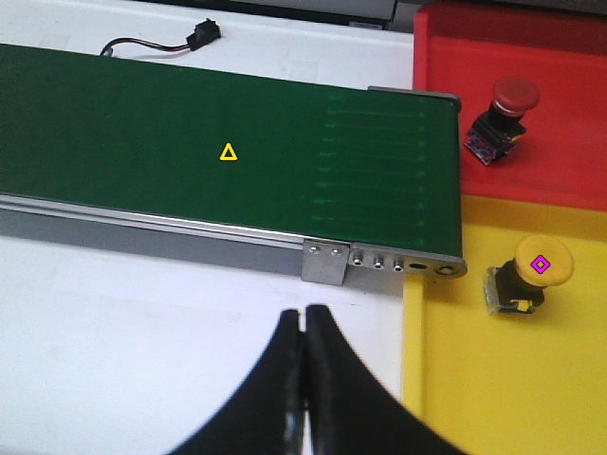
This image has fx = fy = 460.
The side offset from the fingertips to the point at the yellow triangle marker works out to 58 millimetres left.
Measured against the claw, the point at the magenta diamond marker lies right.
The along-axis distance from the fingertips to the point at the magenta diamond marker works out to 177 millimetres.
